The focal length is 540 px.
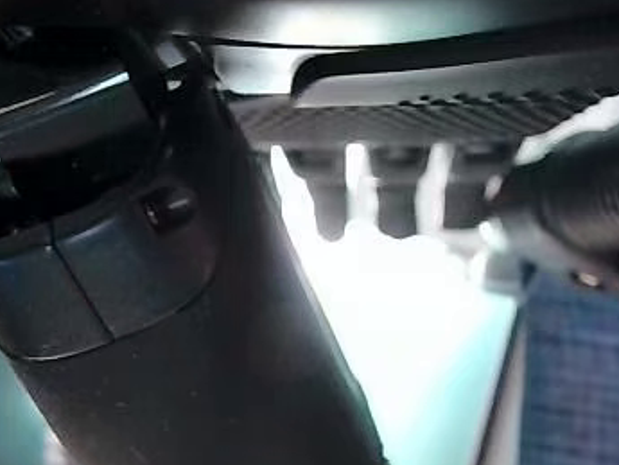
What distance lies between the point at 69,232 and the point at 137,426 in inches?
1.12

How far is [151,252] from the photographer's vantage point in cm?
6.4

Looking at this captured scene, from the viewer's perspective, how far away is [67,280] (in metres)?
0.06

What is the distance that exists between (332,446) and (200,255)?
0.119 ft

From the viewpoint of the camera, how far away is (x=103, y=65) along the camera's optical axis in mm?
61

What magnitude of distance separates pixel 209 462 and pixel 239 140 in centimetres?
4.5

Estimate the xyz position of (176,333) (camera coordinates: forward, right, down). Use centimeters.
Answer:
(6.7, -1.7, 1.3)

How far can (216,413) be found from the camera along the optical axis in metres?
0.07

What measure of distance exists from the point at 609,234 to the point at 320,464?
14.9cm

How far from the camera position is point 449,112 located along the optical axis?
0.08 metres

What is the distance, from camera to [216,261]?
0.07 meters

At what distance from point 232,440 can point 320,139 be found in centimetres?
4.7

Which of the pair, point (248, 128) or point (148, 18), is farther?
point (248, 128)

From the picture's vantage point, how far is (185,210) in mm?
65

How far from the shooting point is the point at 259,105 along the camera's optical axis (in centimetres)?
7.6

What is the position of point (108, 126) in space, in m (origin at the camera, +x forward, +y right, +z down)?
(0.063, -0.022, -0.011)

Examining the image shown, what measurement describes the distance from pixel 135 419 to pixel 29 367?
15mm

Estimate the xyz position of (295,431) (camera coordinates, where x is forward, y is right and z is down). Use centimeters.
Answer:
(7.5, -0.2, 2.9)

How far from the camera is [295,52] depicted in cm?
6.4
